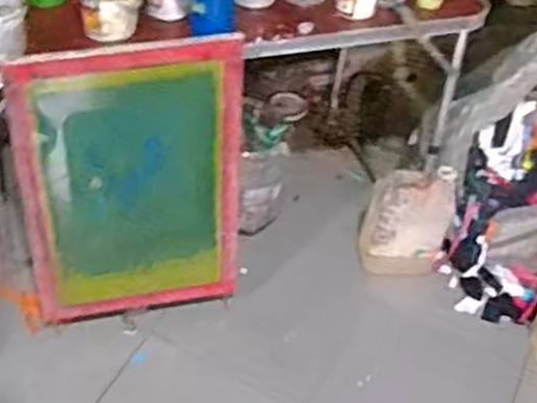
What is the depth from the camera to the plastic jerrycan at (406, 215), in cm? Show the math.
Edges: (406, 169), (406, 275)
Physical size parallel to the image plane: about 26.8 cm
Size in pixels = 275 - 169 = 106 px
Focal length: about 740 px
Depth = focal length * physical size / size in pixels = 740 * 26.8 / 106 = 187.1 cm
